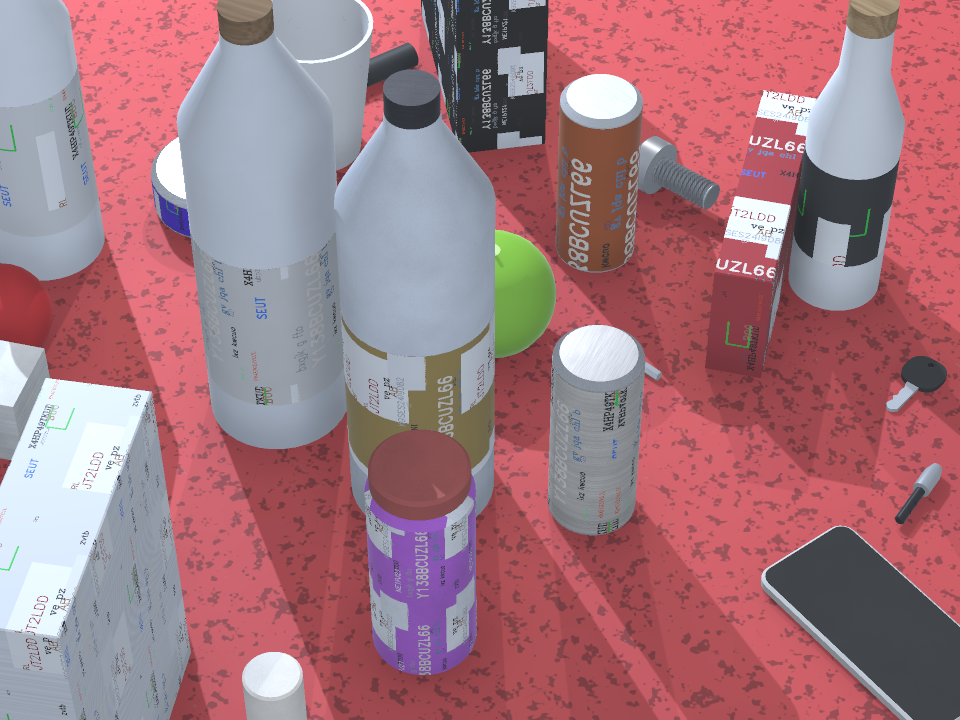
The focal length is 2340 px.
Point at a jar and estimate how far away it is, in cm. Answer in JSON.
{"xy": [421, 551], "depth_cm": 125.1}
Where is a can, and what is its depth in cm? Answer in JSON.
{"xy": [595, 428], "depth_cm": 133.5}
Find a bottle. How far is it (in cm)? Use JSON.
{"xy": [850, 167], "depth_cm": 145.3}
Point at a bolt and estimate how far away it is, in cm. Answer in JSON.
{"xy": [672, 174], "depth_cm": 159.8}
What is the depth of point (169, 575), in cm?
127.4
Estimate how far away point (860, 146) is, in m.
1.44
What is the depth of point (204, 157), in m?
1.30
